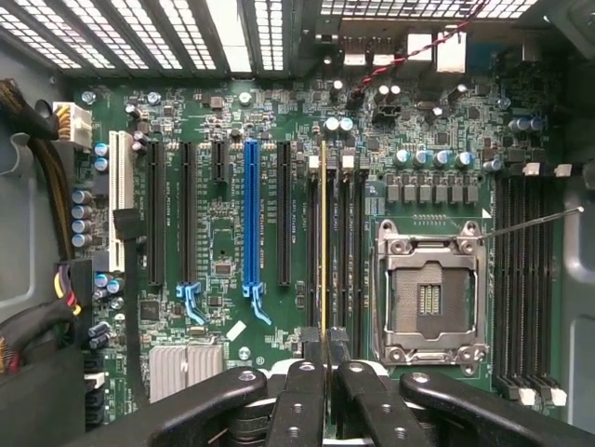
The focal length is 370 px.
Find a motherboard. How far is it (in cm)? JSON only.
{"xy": [222, 242], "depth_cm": 23.8}
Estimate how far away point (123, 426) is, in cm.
7.6
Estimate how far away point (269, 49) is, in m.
0.198
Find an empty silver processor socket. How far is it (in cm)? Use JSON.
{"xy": [429, 289], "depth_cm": 23.9}
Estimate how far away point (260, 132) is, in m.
0.237
